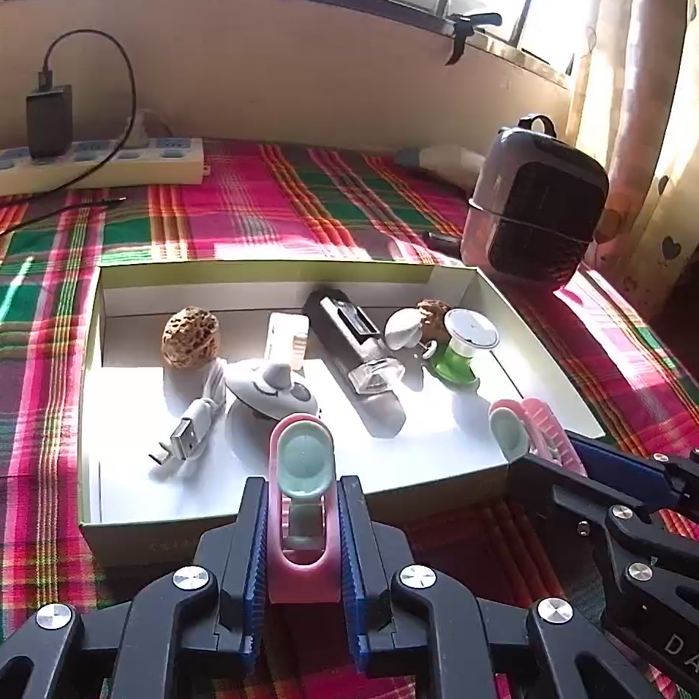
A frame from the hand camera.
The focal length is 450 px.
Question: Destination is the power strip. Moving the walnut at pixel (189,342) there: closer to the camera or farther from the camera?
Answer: farther

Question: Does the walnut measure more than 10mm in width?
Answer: yes

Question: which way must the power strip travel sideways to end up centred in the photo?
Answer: right

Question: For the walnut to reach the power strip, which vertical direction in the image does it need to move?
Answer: up

